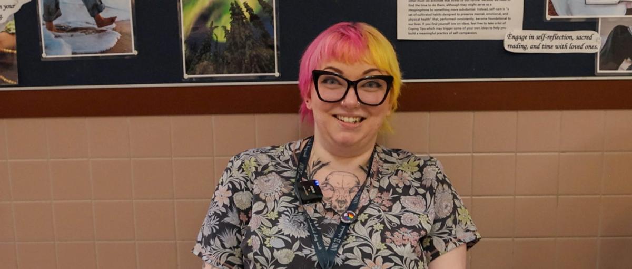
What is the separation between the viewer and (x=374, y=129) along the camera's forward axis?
1.24 meters

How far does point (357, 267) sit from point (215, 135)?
2.26 feet

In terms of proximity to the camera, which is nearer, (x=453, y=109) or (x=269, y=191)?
(x=269, y=191)

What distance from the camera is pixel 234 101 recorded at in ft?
4.97

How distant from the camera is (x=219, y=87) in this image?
4.95ft

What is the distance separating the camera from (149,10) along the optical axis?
149 cm

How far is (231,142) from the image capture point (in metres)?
1.55

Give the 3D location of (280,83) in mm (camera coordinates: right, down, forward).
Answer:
(-120, -171, 1508)

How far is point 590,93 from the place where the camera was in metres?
1.49

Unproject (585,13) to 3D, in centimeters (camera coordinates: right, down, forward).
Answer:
(87, -39, 145)

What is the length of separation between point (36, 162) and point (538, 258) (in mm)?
1812

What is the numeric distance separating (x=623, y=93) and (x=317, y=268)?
1175 millimetres

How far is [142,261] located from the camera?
1618 mm

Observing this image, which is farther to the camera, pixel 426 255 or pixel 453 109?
pixel 453 109

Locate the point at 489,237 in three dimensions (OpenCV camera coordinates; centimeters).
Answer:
(61, 36, 158)

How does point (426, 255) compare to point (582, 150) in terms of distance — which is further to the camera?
point (582, 150)

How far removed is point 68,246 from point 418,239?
125 centimetres

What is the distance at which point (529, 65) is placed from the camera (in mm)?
1478

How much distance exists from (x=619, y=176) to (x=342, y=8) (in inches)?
43.9

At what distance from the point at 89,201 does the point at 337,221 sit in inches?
37.5

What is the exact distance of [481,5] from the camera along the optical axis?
145cm
